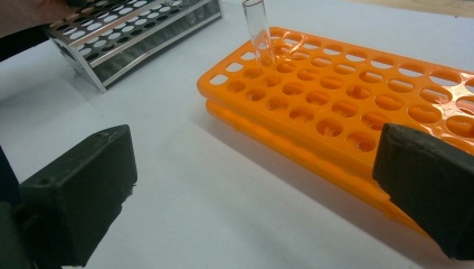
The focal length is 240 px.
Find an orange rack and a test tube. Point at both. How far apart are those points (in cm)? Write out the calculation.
Orange rack: at (351, 87), depth ≈ 19.3 cm
Test tube: at (257, 37), depth ≈ 18.3 cm
Offset across the image ≈ 8.4 cm
Depth offset = 19.3 − 18.3 = 1.0 cm
Total distance = √(offset across the image² + depth offset²) = √(8.4² + 1.0²) = 8.5 cm
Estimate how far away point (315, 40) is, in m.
0.245
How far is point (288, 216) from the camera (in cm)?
18.2
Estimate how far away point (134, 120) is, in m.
0.284
